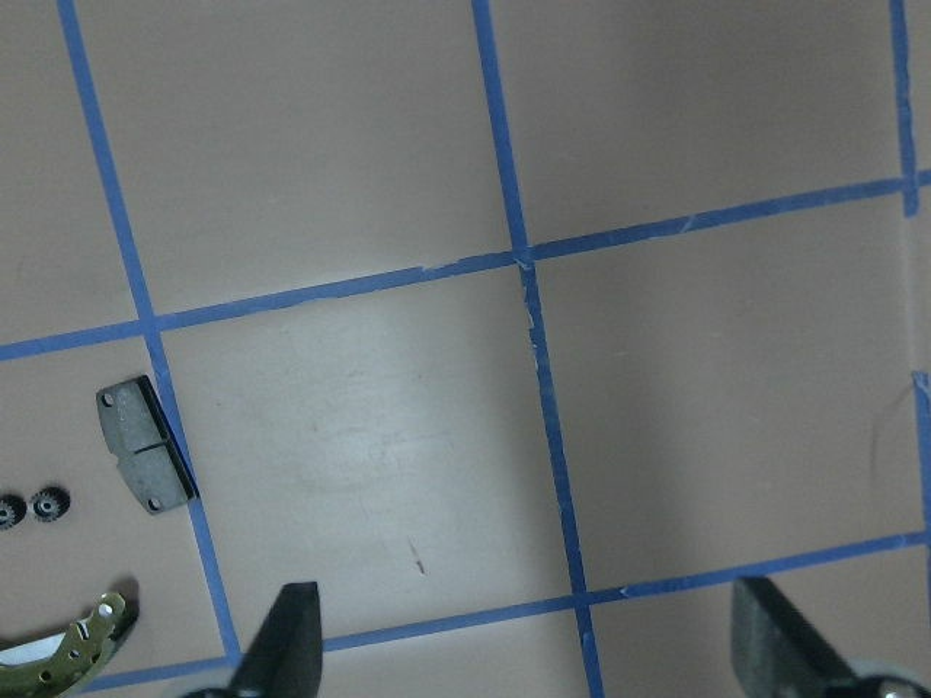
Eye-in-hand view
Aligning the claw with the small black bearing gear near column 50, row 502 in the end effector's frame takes 11 in to the left and 3 in down.
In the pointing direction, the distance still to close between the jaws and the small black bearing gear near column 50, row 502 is 11 in.
